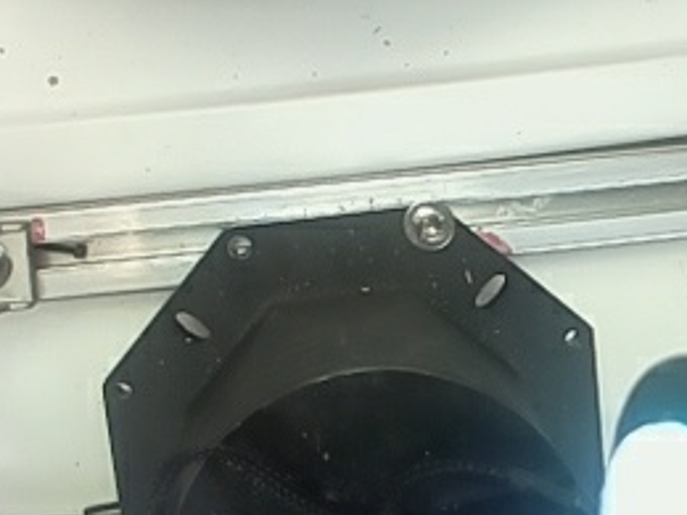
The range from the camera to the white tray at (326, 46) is eleven inches.
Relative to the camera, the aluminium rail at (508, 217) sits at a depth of twelve inches.
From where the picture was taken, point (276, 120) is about eleven inches away.
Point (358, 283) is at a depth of eleven inches.
